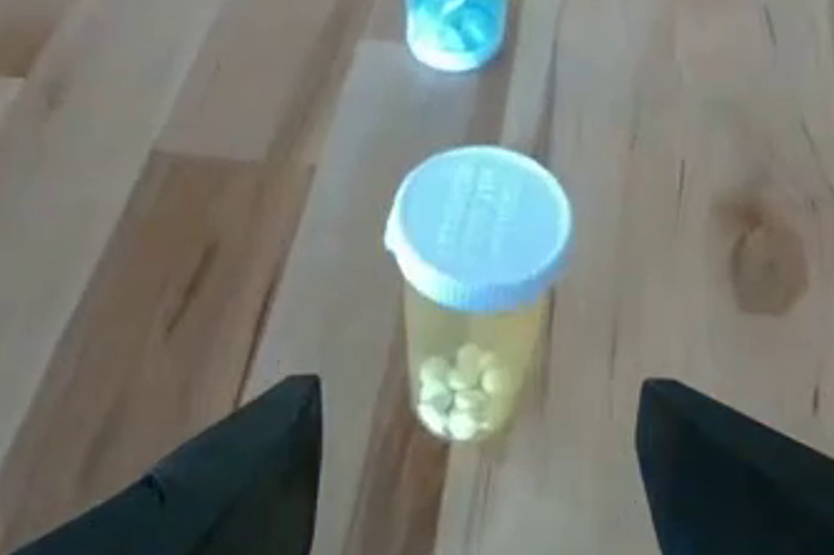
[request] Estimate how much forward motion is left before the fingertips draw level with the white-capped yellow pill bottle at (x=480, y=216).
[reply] Approx. 0.018 m.
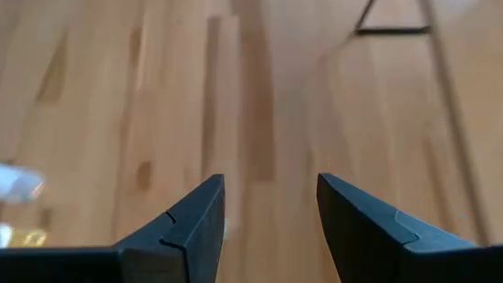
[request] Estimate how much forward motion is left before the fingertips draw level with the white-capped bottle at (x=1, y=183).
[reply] Approx. 0.153 m.
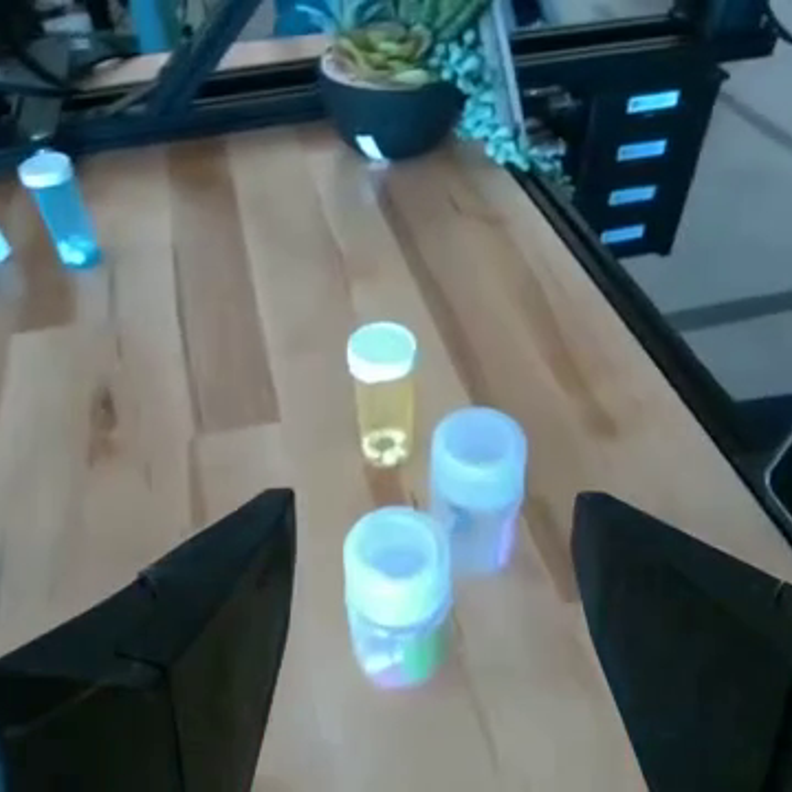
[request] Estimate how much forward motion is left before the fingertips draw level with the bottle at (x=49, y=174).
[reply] Approx. 0.303 m.
